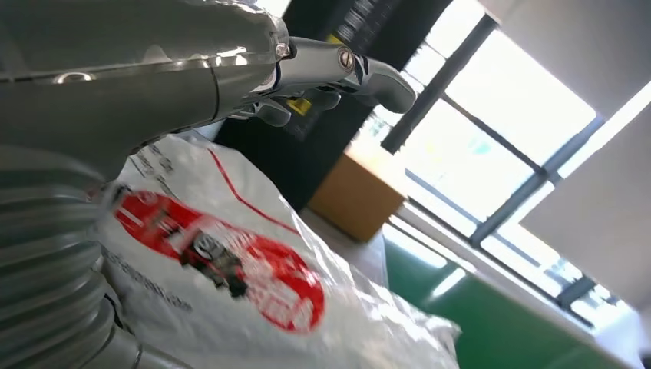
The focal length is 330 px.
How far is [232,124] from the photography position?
403mm
